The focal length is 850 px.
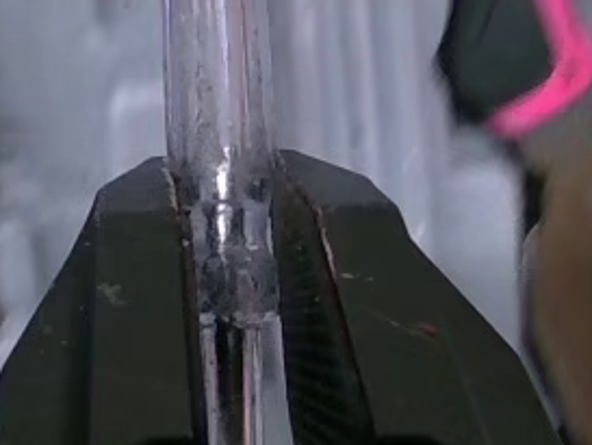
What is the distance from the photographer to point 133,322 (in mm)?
68

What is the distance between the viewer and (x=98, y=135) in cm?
13.5

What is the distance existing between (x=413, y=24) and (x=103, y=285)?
0.079m

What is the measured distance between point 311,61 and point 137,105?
0.028 metres

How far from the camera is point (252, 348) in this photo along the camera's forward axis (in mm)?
99

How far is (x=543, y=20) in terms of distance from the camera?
132 mm

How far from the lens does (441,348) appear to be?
0.070 metres

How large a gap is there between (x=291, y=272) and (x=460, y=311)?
0.020 meters

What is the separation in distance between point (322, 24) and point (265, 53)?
2.7cm

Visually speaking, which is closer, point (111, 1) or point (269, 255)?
point (269, 255)

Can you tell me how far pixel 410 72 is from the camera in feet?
0.443

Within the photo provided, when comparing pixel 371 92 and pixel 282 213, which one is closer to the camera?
pixel 282 213

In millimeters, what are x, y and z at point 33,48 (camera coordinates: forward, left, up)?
(130, 42, 28)

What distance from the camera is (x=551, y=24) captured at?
132 mm

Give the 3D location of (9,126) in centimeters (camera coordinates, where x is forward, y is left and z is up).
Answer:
(13.3, 4.6, 1.5)

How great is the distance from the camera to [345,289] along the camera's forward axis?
0.239 ft

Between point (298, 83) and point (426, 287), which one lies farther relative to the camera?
point (298, 83)

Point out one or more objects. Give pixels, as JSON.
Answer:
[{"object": "clear-handled tester screwdriver", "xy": [204, 24]}]
